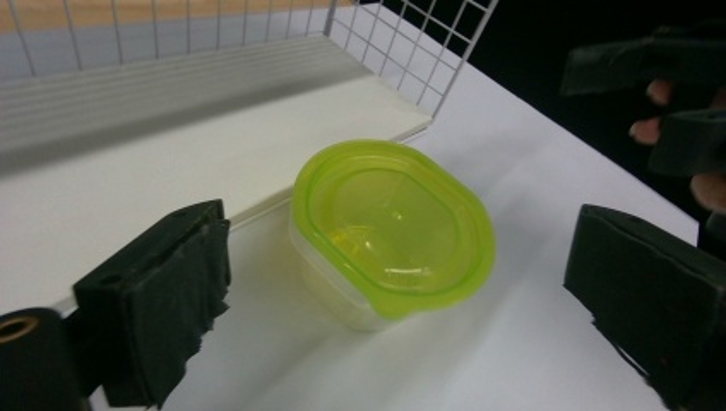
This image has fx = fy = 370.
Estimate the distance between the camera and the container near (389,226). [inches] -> 9.0 inches
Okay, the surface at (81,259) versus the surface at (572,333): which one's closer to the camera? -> the surface at (81,259)
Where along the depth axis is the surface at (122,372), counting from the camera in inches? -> 2.4 inches
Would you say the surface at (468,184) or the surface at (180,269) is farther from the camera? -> the surface at (468,184)
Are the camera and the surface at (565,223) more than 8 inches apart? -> yes
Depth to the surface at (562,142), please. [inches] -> 17.3 inches
